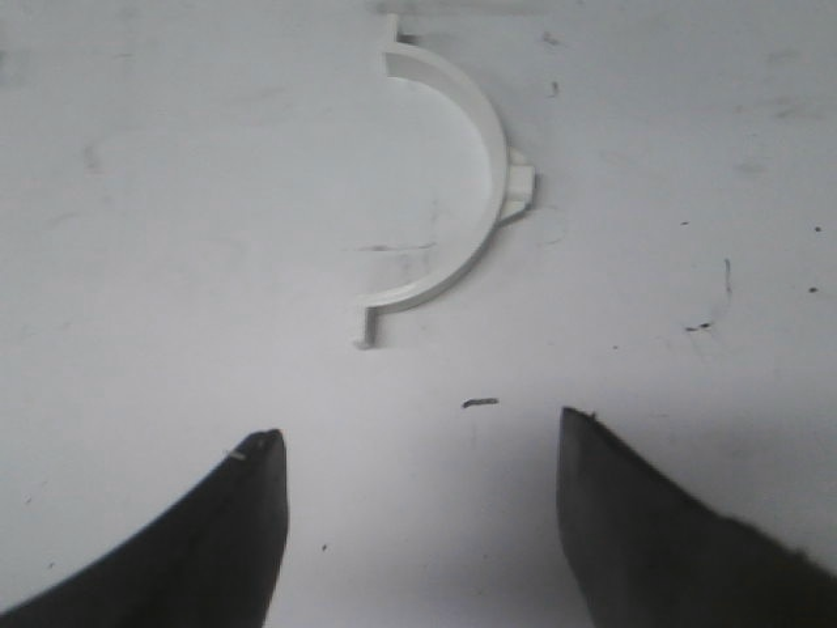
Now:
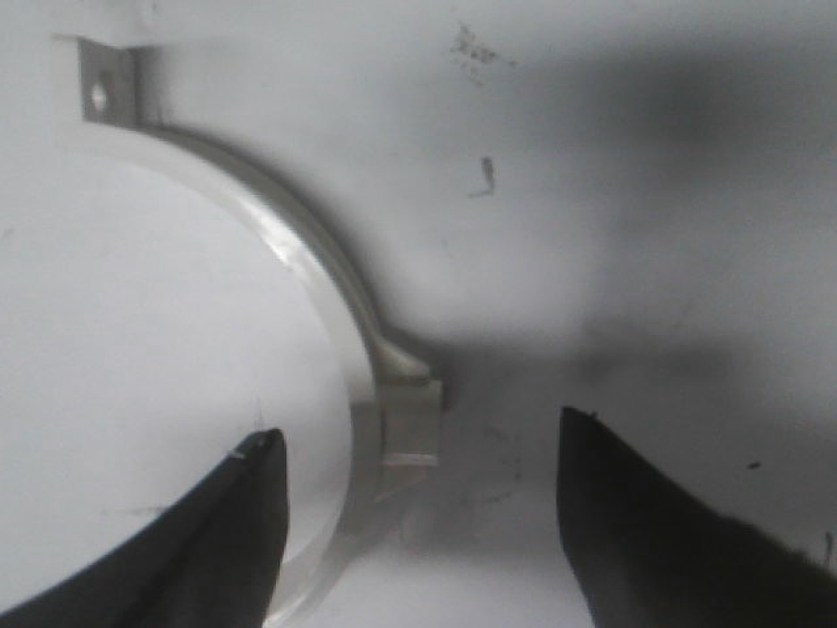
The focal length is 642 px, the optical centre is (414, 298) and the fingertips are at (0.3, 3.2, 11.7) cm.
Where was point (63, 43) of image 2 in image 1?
[387, 14]
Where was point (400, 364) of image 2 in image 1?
[518, 158]
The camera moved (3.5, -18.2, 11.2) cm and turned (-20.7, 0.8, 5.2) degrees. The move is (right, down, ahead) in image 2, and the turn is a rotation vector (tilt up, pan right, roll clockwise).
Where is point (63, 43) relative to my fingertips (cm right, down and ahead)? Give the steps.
Same point in image 1: (387, 14)
Lens distortion: small
Corrected for the turn = (387, 14) rotated by (20.7, -0.8, -5.2) degrees = (323, -329)
Parallax in y = -329 - 43 = -372 px
Pixels from centre = -329 - 298 = -627 px
Depth = (focal length · move down - pixels from centre · move ahead) / parallax = (642 · (-18.2) - (-627) · 11.2) / (-372) = (-11684.4 - (-7022.4)) / (-372) = -4662 / (-372) = 12.5 cm
Right of the camera = (x - centre x) · depth / focal length = (63 - 414) · 12.5 / 642 = -6.8 cm
Down from the camera = (y - centre y) · depth / focal length = (43 - 298) · 12.5 / 642 = -5.0 cm
Offset = (right, down, depth) - fingertips = (-6.8, -5.0, 12.5) - (0.3, 3.2, 11.7) = (-7.1, -8.2, 0.8) cm
Would the fingertips close on that exact spot? no
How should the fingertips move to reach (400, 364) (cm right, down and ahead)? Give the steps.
Same point in image 1: (518, 158)
Lens distortion: small
Corrected for the turn = (518, 158) rotated by (20.7, -0.8, -5.2) degrees = (498, -129)
Parallax in y = -129 - 364 = -493 px
Pixels from centre = -129 - 298 = -427 px
Depth = (focal length · move down - pixels from centre · move ahead) / parallax = (642 · (-18.2) - (-427) · 11.2) / (-493) = (-11684.4 - (-4782.4)) / (-493) = -6902 / (-493) = 14.0 cm
Right of the camera = (x - centre x) · depth / focal length = (400 - 414) · 14.0 / 642 = -0.3 cm
Down from the camera = (y - centre y) · depth / focal length = (364 - 298) · 14.0 / 642 = 1.4 cm
Offset = (right, down, depth) - fingertips = (-0.3, 1.4, 14.0) - (0.3, 3.2, 11.7) = (-0.6, -1.8, 2.3) cm
Would the fingertips close on that exact spot? no
